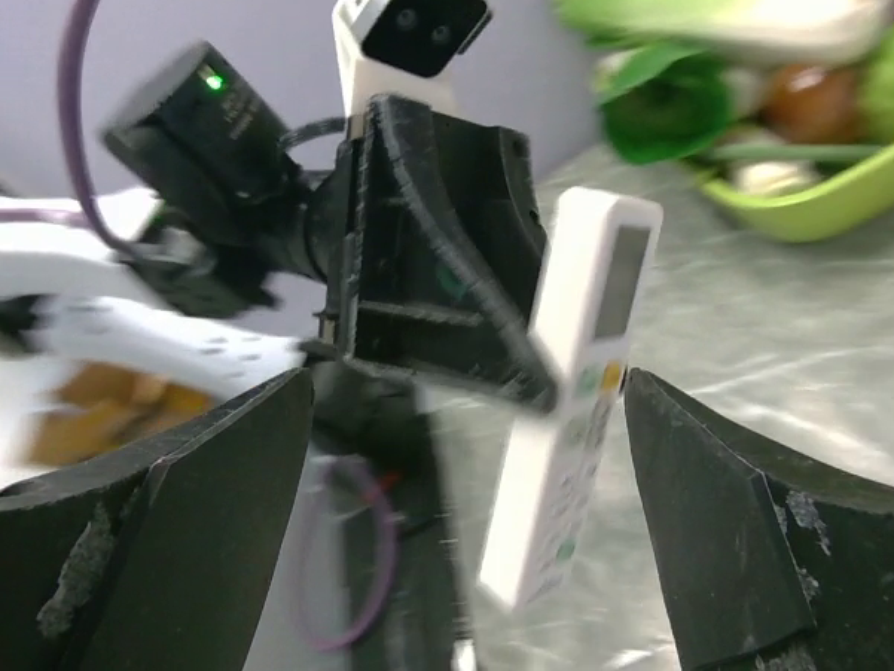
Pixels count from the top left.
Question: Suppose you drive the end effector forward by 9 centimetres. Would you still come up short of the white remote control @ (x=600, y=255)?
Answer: no

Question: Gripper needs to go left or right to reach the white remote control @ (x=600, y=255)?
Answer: The white remote control @ (x=600, y=255)? right.

